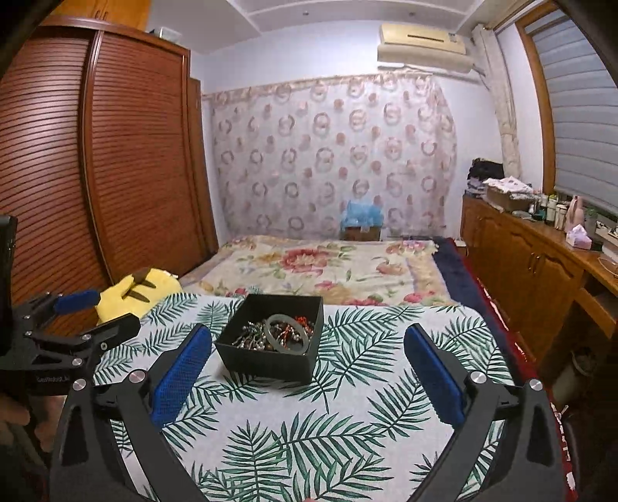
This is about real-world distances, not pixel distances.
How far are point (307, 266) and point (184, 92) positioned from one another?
51.44 inches

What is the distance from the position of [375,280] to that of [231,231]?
1.825 m

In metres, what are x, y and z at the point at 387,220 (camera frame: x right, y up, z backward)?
(0.735, 0.365, -2.089)

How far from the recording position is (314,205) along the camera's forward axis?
2181mm

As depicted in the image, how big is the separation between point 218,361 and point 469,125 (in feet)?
8.084

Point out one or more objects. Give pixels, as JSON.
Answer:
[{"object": "jade bangle", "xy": [288, 334]}]

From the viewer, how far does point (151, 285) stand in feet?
2.312

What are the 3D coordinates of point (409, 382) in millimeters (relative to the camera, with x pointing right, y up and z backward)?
(134, -160, -263)

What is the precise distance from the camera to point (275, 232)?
235.3cm

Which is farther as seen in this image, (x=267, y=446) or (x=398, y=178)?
(x=398, y=178)

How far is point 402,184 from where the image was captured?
1.935 meters

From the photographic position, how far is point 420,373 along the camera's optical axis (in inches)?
3.45

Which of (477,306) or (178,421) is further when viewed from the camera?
(477,306)

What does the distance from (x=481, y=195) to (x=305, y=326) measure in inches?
78.27

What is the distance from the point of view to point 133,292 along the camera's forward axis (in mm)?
652

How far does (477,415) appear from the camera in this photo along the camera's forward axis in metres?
0.045

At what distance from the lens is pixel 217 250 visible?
60.79 inches

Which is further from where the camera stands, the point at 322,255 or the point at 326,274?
the point at 322,255
